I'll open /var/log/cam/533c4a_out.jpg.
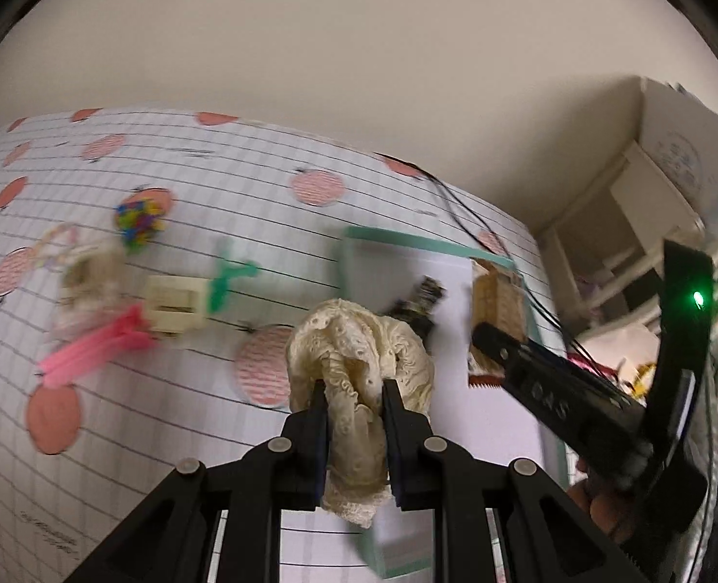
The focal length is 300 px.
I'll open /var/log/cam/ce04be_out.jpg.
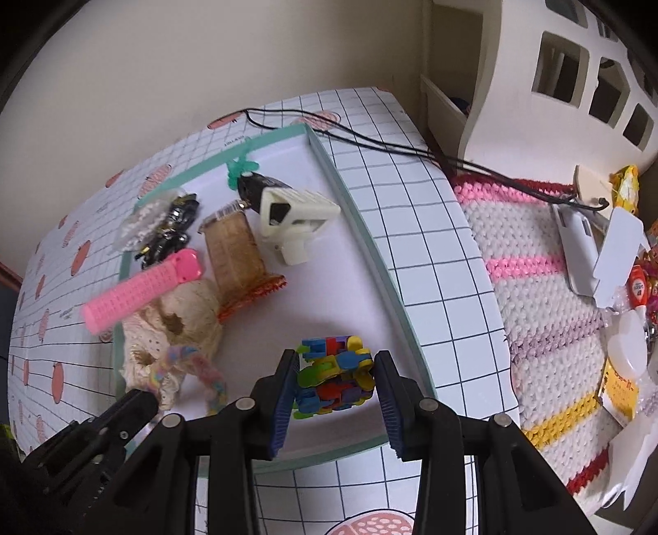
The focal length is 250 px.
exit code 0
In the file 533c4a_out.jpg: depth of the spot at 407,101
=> 38.9 cm
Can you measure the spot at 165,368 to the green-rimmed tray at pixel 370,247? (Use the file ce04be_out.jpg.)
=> 15.8 cm
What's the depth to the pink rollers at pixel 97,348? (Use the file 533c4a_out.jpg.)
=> 14.8 cm
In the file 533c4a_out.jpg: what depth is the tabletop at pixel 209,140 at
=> 32.3 cm
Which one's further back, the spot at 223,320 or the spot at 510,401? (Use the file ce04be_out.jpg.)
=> the spot at 223,320
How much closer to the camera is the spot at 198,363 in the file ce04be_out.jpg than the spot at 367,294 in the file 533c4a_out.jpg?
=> 13.6 cm
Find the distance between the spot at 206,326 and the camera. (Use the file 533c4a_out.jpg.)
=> 21.1 cm
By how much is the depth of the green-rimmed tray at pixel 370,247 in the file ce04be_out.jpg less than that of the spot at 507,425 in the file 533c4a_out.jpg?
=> 9.3 cm
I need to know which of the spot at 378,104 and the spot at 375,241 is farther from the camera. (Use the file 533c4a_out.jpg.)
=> the spot at 378,104
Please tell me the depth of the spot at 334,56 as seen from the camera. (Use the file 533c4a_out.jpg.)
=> 33.5 cm
